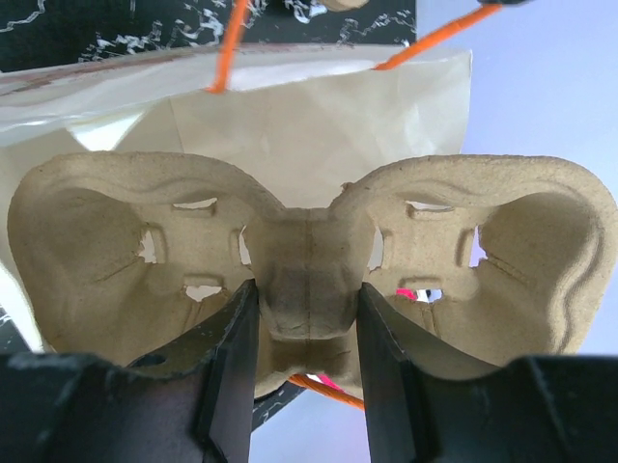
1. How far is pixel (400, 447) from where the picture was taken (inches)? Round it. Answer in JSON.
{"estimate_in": 3}
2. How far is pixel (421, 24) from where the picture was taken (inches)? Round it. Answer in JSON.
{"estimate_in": 21}
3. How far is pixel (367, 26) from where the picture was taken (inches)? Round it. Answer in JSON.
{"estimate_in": 19}
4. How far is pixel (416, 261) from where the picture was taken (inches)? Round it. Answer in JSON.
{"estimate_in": 7}
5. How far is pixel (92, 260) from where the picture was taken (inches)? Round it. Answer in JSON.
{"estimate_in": 6}
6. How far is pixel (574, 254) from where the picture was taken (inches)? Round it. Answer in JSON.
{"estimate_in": 5}
